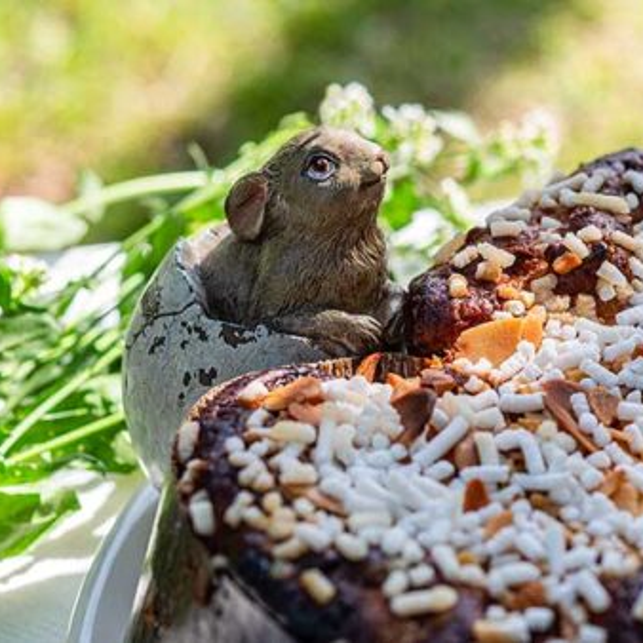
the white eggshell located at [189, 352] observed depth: 18.9 in.
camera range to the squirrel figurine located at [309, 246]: 18.9 in.
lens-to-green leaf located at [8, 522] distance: 19.8 in.
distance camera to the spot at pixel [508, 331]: 18.5 in.
